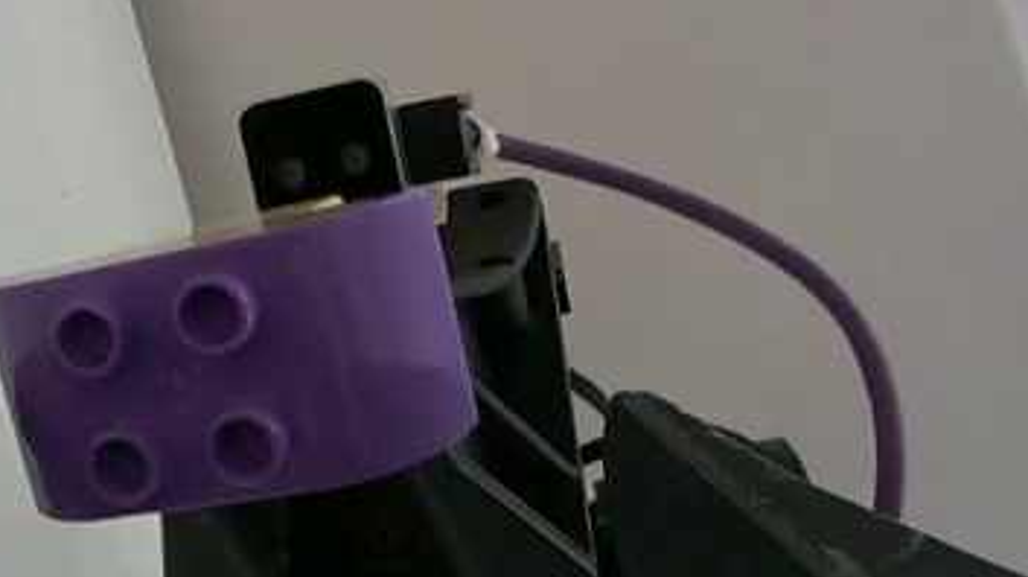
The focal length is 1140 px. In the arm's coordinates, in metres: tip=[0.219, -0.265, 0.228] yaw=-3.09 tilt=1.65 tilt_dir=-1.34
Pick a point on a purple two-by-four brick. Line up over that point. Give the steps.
Purple two-by-four brick: pixel (278, 359)
Spot straight below the gripper: (302, 414)
Error right in the image ≈ -0.016 m
Error up in the image ≈ -0.006 m (measured parallel to the ground, though from here the point appears above the landing spot)
Image right, in the arm's axes = (cos(yaw), sin(yaw)) = (cos(-3.09), sin(-3.09)) = (-0.999, -0.052)
Image up, in the arm's axes = (-sin(yaw), cos(yaw)) = (0.052, -0.999)
Move = error right × image right + error up × image up = -0.016 × (-0.999, -0.052) + (-0.006) × (0.052, -0.999) = (0.016, 0.007) m
Goal = tip + move = (0.219, -0.265) + (0.016, 0.007) = (0.235, -0.258) m
Distance to move = √(0.016² + 0.007²) = 0.017 m
Lined up to begin with (within 0.02 m)? 0.017 < 0.02, so yes
